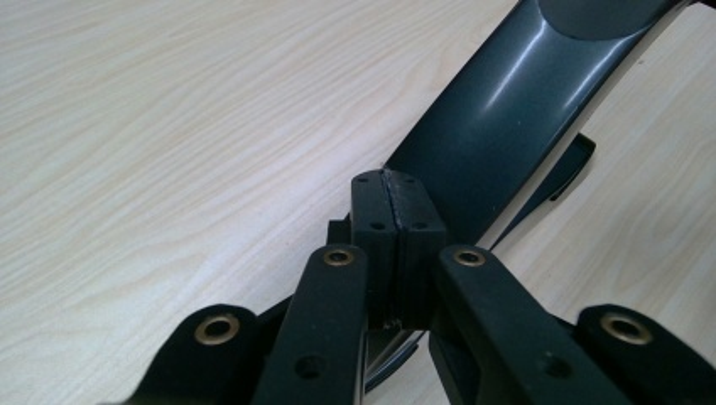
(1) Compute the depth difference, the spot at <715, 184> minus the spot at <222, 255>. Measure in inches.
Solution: 1.5 in
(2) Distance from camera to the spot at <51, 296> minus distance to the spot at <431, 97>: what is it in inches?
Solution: -3.4 in
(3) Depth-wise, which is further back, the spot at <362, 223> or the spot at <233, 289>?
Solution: the spot at <233, 289>
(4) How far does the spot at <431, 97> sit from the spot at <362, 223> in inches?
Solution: 8.6 in
